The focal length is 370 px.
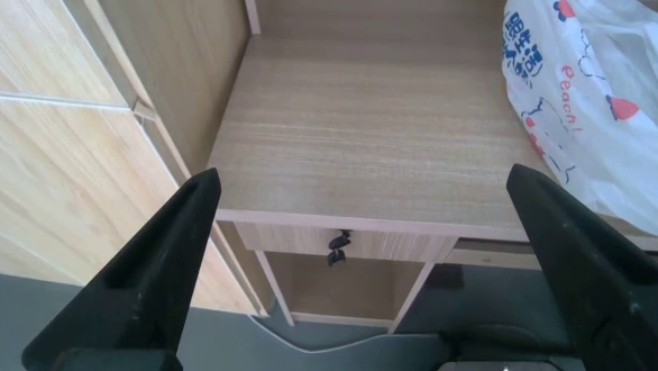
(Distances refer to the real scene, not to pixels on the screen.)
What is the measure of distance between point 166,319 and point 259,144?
375 mm

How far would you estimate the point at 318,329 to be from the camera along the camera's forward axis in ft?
3.257

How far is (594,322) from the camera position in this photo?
3.37 inches

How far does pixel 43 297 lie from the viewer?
1.073m

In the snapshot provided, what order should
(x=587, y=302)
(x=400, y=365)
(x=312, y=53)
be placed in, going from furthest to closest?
1. (x=400, y=365)
2. (x=312, y=53)
3. (x=587, y=302)

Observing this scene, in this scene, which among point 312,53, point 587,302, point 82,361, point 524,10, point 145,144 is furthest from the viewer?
point 312,53

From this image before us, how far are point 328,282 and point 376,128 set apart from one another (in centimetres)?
57.1

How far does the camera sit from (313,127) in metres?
0.469

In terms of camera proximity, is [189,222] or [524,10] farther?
[524,10]

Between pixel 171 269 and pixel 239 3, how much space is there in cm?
52.9

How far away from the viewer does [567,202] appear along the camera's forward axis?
0.106 meters

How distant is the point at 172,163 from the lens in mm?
422

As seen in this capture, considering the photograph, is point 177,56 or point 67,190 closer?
point 177,56

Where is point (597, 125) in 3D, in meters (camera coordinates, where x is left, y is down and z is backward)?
(-0.263, -0.058, -0.361)

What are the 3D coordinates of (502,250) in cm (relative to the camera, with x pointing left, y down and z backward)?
(-22.8, 8.5, -48.2)

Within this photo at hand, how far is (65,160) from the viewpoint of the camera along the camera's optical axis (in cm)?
42.7

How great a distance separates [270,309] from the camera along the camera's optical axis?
0.987m

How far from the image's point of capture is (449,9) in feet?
2.063

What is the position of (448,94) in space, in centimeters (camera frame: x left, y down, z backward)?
(-16.3, -12.2, -50.7)

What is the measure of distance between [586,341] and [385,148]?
0.370 metres

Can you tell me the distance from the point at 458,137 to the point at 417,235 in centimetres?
13.2
